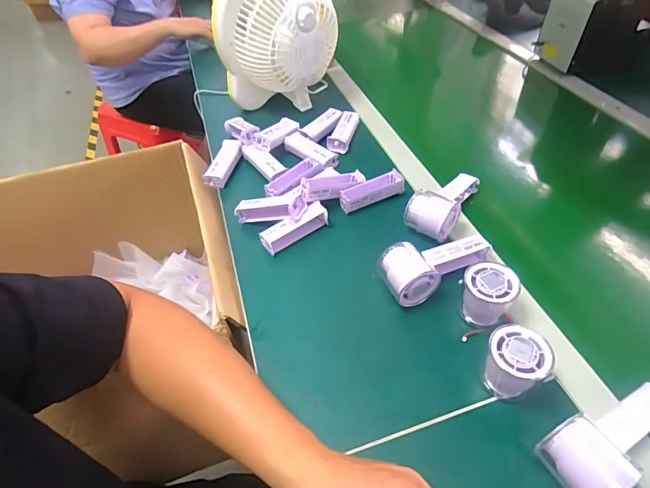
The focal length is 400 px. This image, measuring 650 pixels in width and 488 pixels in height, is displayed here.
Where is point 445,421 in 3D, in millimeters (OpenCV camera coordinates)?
(120, 177, 399)

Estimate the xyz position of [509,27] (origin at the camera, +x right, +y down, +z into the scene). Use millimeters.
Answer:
(504, -592, 1093)

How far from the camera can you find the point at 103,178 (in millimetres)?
728

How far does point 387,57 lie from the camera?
58.82 inches

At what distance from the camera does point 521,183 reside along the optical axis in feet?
4.422

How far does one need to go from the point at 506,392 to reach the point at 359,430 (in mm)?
154

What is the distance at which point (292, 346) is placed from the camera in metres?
0.482

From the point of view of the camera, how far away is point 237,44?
72.2 centimetres

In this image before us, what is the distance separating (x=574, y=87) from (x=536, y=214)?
20.37 inches

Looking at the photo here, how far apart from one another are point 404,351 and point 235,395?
0.212 m

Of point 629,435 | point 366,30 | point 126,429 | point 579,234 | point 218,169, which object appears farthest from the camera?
point 366,30

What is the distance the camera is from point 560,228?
1.214 m

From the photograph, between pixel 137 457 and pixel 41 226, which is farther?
pixel 41 226

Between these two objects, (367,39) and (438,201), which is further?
(367,39)

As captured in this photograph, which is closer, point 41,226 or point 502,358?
point 502,358

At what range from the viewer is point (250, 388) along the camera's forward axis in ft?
1.126

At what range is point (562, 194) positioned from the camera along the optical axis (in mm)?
1163

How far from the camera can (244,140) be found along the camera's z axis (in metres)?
0.713

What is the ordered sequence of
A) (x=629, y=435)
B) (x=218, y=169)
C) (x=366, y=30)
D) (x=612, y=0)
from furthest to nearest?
1. (x=366, y=30)
2. (x=612, y=0)
3. (x=218, y=169)
4. (x=629, y=435)

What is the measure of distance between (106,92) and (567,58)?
4.402ft

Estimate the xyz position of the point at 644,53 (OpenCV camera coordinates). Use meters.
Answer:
(0.711, -0.423, 0.892)

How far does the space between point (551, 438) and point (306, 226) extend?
1.234ft

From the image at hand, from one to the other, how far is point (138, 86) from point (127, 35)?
0.274 m
